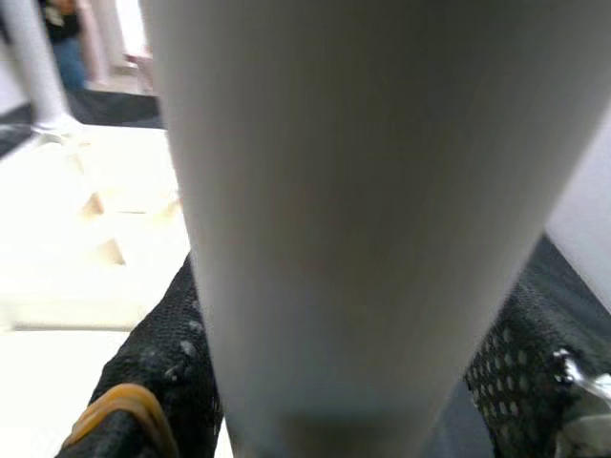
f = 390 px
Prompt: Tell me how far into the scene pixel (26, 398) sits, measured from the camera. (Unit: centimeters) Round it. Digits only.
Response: 27

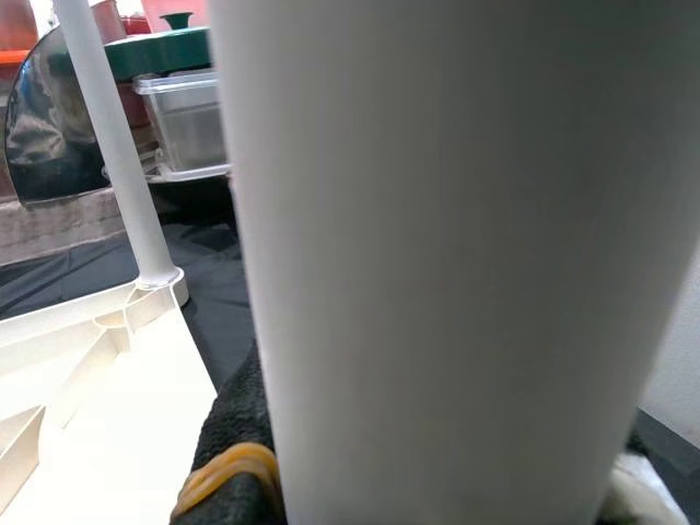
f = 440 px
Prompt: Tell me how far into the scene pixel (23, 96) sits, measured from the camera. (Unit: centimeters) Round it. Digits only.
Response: 88

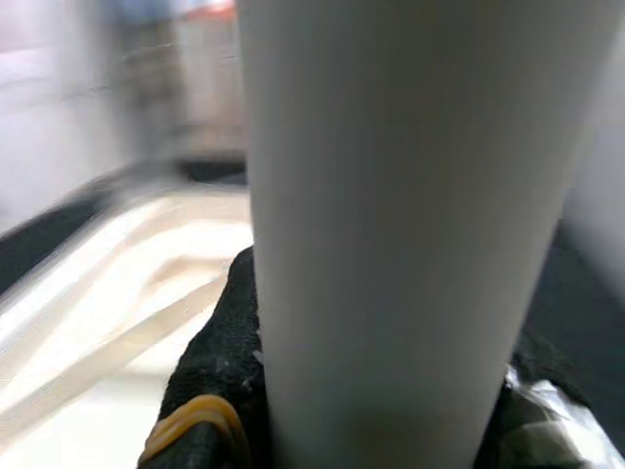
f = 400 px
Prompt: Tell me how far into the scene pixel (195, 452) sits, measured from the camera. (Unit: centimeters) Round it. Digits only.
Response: 6

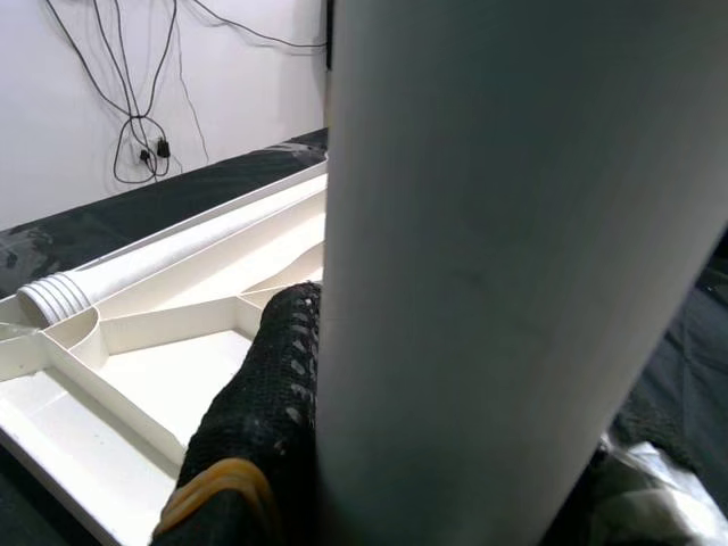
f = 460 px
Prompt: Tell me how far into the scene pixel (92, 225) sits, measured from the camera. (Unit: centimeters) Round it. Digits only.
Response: 48

